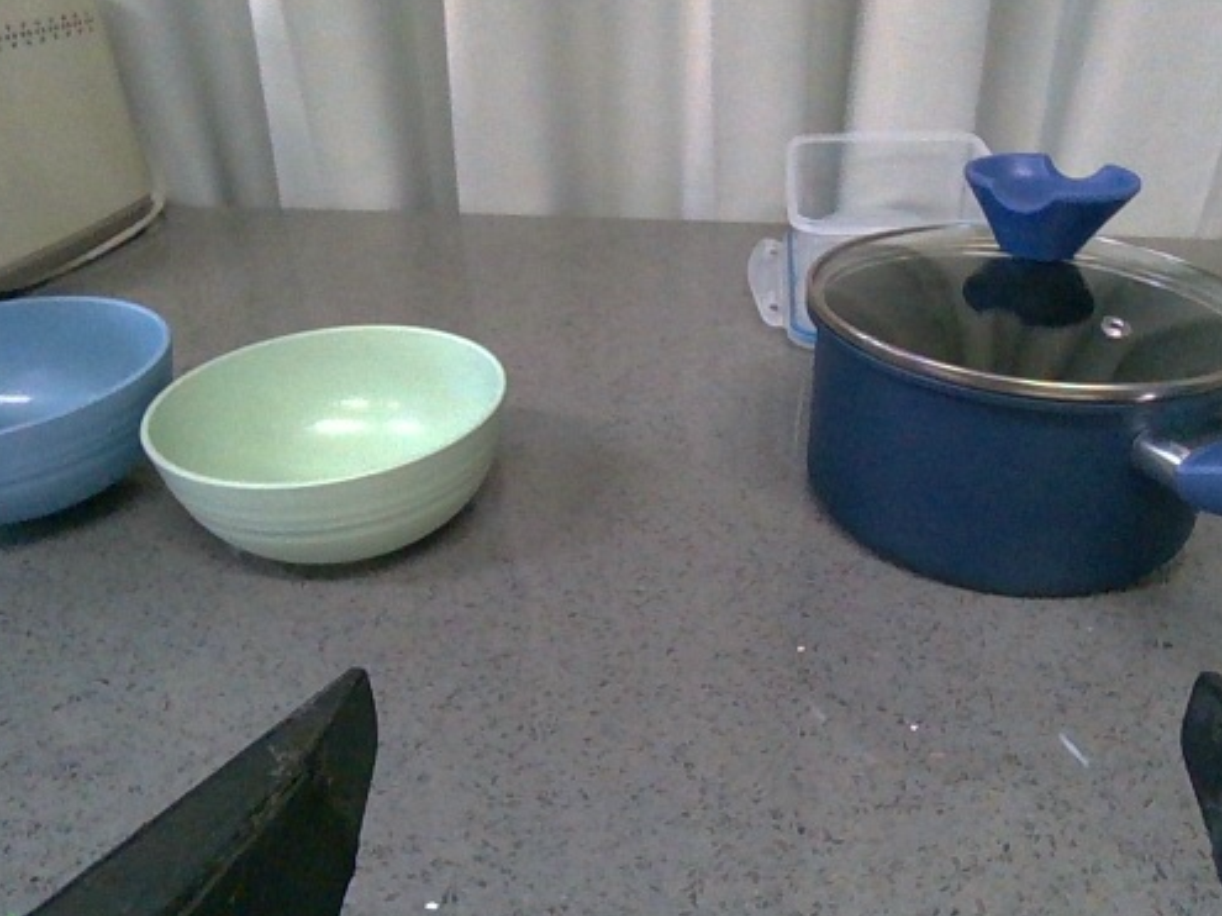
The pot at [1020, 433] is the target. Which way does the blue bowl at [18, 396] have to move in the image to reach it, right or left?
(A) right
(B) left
A

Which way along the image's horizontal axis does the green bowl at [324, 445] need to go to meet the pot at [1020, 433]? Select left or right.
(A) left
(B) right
B

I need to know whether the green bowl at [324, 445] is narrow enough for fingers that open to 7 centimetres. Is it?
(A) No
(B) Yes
A

